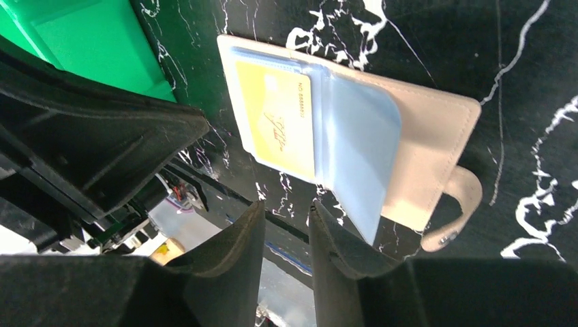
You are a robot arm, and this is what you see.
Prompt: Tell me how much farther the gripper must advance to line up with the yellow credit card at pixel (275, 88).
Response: Around 71 millimeters.

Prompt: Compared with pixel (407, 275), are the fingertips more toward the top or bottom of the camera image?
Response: Top.

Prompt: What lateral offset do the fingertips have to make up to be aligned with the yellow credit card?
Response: Left: 6 millimeters.

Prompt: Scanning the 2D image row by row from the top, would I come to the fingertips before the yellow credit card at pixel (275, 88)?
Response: No.

